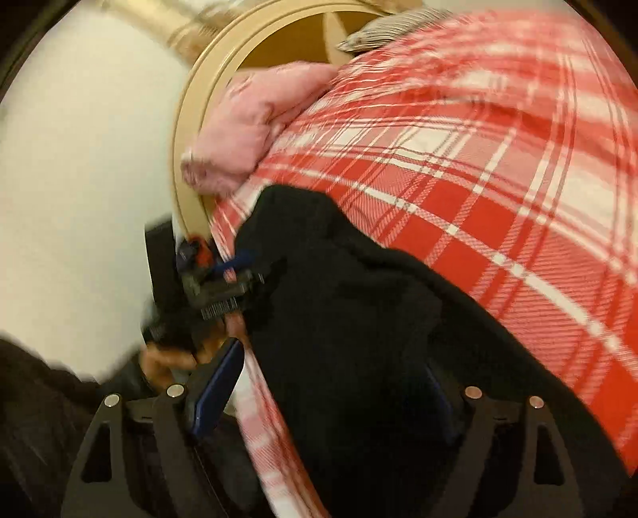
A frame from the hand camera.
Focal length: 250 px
Taking 3.2 in as the threshold, is the pants at (359, 318) beyond it from the camera?
Answer: yep
How far do you reckon the pants at (359, 318) is from point (334, 238)? Measure in inches. Just the number.
Answer: 2.9
Less than 1.7 in between the lens and point (530, 240)?
Answer: nope
